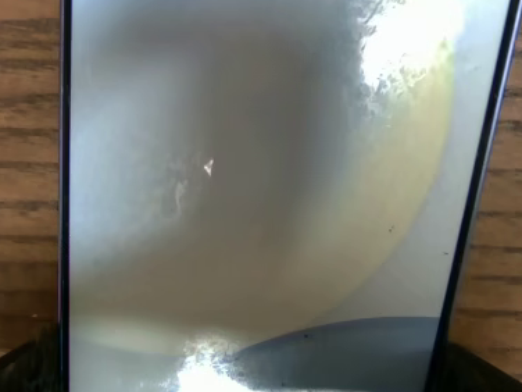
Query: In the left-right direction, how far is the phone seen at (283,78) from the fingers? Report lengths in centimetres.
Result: Should be 0.7 centimetres to the right.
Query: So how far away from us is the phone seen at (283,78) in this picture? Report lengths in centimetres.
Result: About 8.2 centimetres from the camera.
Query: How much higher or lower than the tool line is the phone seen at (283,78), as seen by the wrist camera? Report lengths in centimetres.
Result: It's 5.6 centimetres up.
